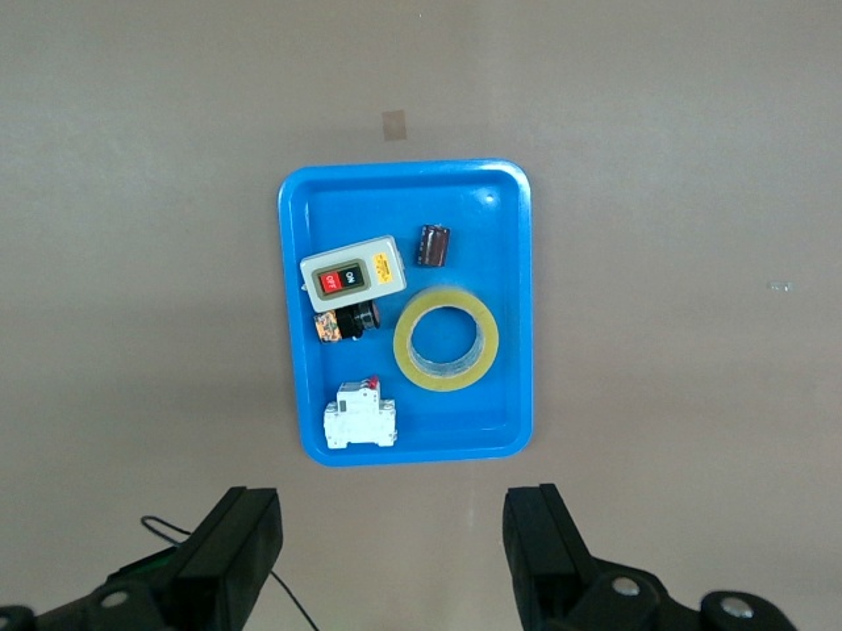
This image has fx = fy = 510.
Q1. Locate the yellowish roll in 3D relative to the camera. Output x, y, z in centimeters, where the axes are x right, y down, z forward.
A1. (1.0, 5.8, 55.1)

